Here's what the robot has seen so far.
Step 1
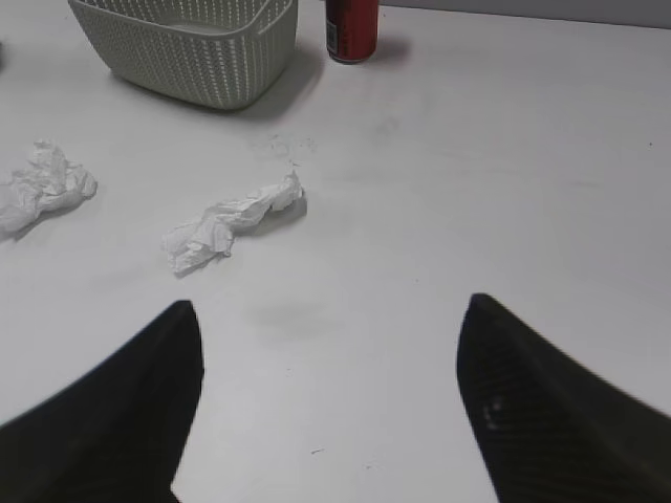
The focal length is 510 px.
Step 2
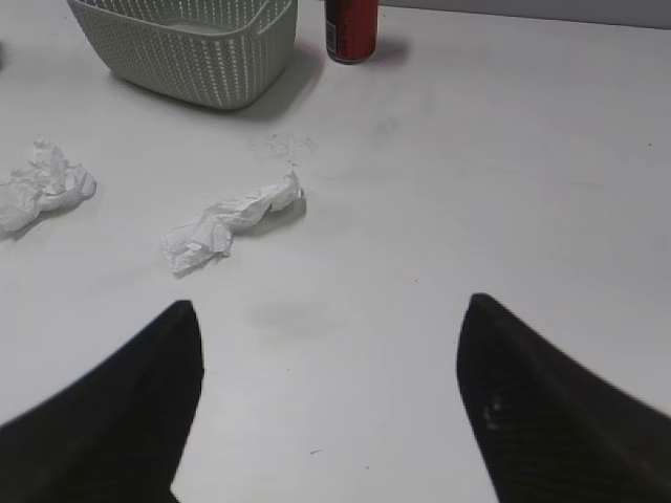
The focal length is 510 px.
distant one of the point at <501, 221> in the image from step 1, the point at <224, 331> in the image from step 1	point at <501, 221> in the image from step 1
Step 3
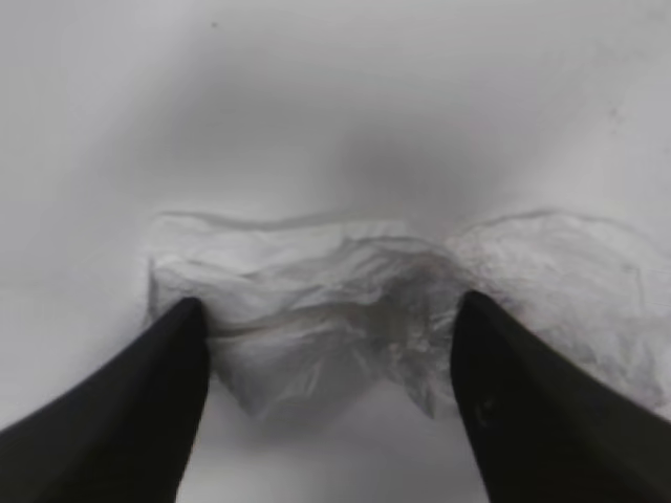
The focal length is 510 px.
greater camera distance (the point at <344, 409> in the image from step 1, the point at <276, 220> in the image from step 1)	point at <276, 220> in the image from step 1
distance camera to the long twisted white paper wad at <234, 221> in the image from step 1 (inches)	15.8
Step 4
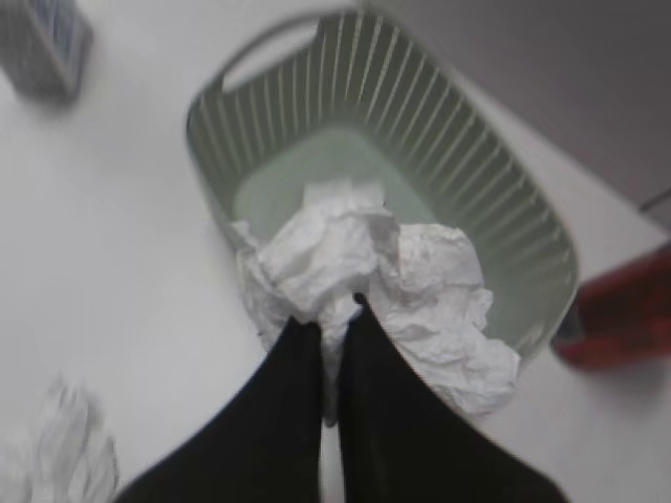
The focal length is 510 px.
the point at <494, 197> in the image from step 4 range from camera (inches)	13.6
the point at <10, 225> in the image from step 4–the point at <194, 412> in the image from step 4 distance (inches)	7.0
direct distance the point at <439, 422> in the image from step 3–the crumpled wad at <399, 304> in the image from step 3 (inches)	1.5
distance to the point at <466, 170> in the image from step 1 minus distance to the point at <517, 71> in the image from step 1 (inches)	-3.6
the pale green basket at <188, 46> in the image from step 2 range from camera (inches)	17.6
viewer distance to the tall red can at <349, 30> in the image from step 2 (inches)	20.8
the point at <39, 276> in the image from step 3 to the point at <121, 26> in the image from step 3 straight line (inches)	2.3
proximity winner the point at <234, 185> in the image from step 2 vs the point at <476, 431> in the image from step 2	point at <476, 431> in the image from step 2
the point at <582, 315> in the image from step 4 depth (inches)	13.8
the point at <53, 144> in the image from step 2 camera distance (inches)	17.4
